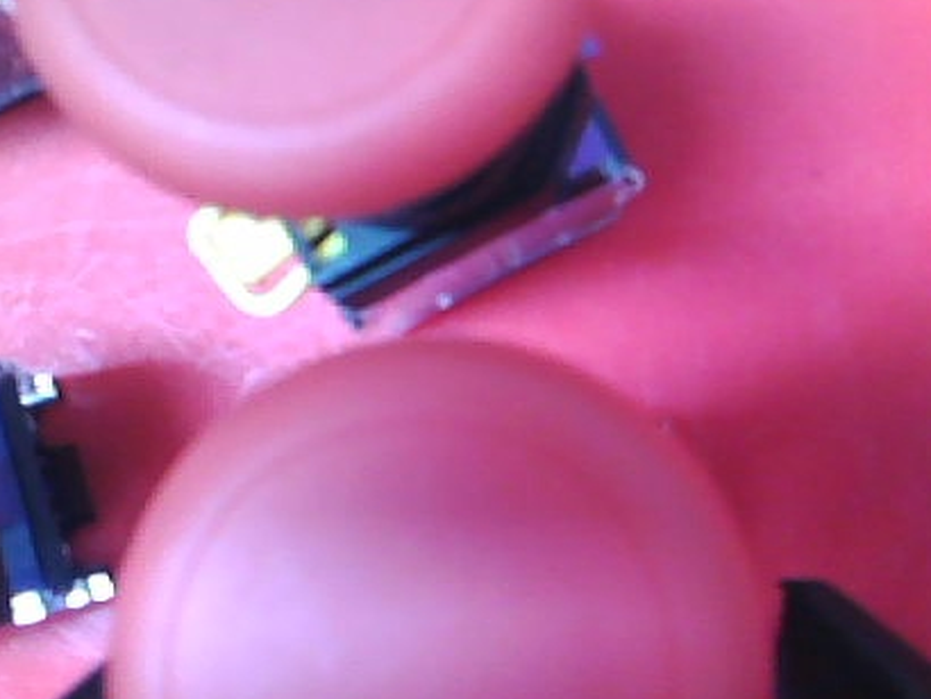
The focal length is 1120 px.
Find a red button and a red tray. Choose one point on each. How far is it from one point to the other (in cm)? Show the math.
Red button: at (439, 641), depth ≈ 6.2 cm
Red tray: at (900, 198), depth ≈ 13.8 cm
Offset across the image ≈ 6.5 cm
Depth offset = 13.8 - 6.2 = 7.6 cm
Distance = sqrt(offset across the image^2 + depth offset^2) = sqrt(6.5^2 + 7.6^2) = 10.0 cm
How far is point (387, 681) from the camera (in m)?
0.06
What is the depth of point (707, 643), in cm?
6.2
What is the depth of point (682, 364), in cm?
13.9
